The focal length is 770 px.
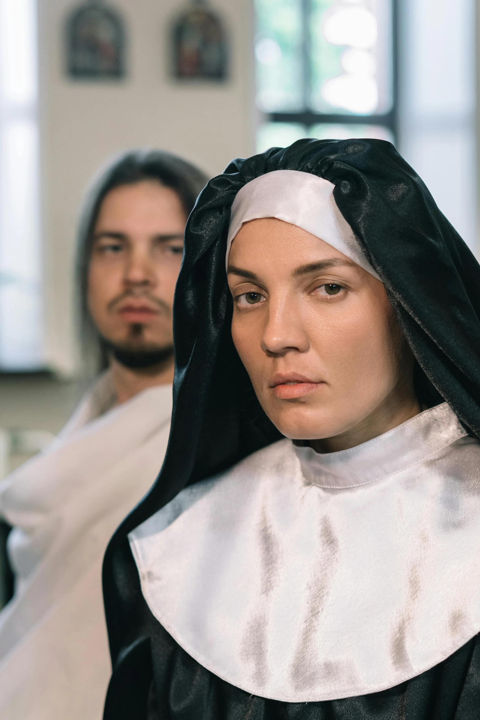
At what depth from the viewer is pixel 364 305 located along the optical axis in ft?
4.44

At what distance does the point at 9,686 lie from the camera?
6.80 feet

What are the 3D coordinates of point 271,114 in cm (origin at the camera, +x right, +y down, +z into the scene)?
(24, -191, 598)

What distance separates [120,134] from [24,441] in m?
2.17

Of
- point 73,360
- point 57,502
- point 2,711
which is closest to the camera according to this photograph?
point 2,711

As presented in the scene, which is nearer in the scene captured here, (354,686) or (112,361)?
(354,686)

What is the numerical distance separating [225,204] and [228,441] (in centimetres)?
52

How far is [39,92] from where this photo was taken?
17.1 feet

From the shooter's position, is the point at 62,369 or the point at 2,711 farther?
the point at 62,369

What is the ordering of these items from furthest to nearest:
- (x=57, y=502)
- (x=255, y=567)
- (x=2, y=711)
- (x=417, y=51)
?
(x=417, y=51), (x=57, y=502), (x=2, y=711), (x=255, y=567)

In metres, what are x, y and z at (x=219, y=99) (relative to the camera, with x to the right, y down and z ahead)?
(-0.14, -1.78, 5.26)

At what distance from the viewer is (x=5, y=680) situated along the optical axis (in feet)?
6.83

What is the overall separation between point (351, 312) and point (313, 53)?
5.22 meters

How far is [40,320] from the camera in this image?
5.32m

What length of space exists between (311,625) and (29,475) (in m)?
1.36

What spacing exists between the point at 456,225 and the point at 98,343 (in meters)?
3.84

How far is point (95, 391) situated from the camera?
2777 millimetres

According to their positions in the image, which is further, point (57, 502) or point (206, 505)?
point (57, 502)

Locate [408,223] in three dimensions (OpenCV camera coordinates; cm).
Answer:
(29, -23, 131)

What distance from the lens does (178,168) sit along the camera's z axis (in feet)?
8.44

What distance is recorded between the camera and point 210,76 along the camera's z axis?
527 centimetres

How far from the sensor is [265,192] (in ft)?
4.64

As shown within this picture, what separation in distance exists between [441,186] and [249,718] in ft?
16.6
